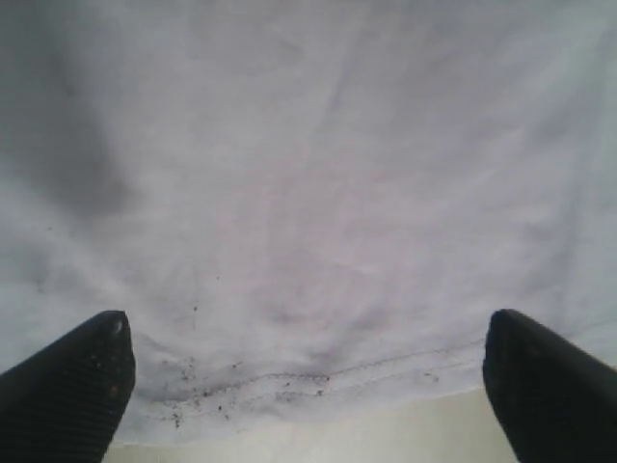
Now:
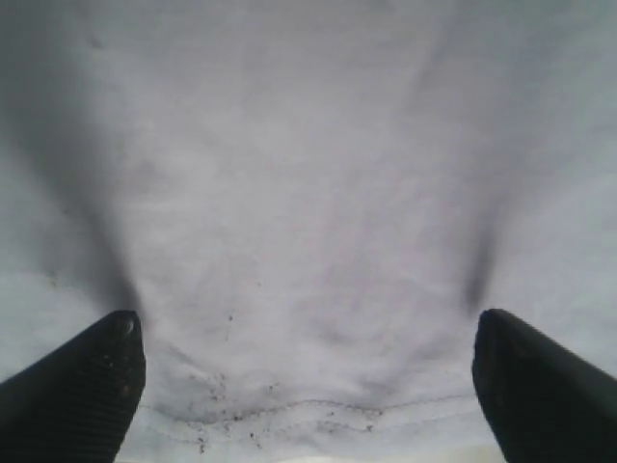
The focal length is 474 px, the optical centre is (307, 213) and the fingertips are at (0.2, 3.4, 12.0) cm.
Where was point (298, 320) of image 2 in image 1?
[253, 306]
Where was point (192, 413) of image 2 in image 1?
[167, 392]
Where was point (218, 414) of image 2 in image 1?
[189, 391]
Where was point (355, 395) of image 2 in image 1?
[305, 366]
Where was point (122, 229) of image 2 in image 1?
[99, 239]
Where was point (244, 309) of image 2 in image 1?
[206, 300]
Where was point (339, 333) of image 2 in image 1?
[288, 314]
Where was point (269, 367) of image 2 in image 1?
[231, 348]
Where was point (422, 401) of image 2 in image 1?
[362, 366]
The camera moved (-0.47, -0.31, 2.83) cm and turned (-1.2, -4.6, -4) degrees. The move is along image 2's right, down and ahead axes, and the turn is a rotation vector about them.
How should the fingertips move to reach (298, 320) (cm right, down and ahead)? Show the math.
Match in image 1: (253, 306)
Lens distortion: small
Corrected for the turn = (253, 306) rotated by (1.2, 4.6, 4) degrees = (285, 293)
Shift in y = 293 - 320 = -27 px
Pixels from centre = 293 - 213 = 80 px
Depth = (focal length * move down - pixels from centre * move ahead) / shift = (474 * (-0.31) - 80 * 2.83) / (-27) = (-146.94 - 226.4) / (-27) = -373.34 / (-27) = 13.8 cm
Right of the camera = (x - centre x) * depth / focal length = (298 - 307) * 13.8 / 474 = -0.3 cm
Down from the camera = (y - centre y) * depth / focal length = (320 - 213) * 13.8 / 474 = 3.1 cm
From the fingertips = (right, down, depth) - fingertips = (-0.3, 3.1, 13.8) - (0.2, 3.4, 12.0) = (-0.5, -0.3, 1.8) cm
Between the fingers? no
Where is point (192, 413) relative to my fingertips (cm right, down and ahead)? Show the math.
Match in image 1: (167, 392)
Lens distortion: small
Corrected for the turn = (167, 392) rotated by (1.2, 4.6, 4) degrees = (197, 369)
Shift in y = 369 - 413 = -44 px
Pixels from centre = 369 - 213 = 156 px
Depth = (focal length * move down - pixels from centre * move ahead) / shift = (474 * (-0.31) - 156 * 2.83) / (-44) = (-146.94 - 441.48) / (-44) = -588.42 / (-44) = 13.4 cm
Right of the camera = (x - centre x) * depth / focal length = (192 - 307) * 13.4 / 474 = -3.3 cm
Down from the camera = (y - centre y) * depth / focal length = (413 - 213) * 13.4 / 474 = 5.7 cm
From the fingertips = (right, down, depth) - fingertips = (-3.3, 5.7, 13.4) - (0.2, 3.4, 12.0) = (-3.5, 2.3, 1.4) cm
Between the fingers? no
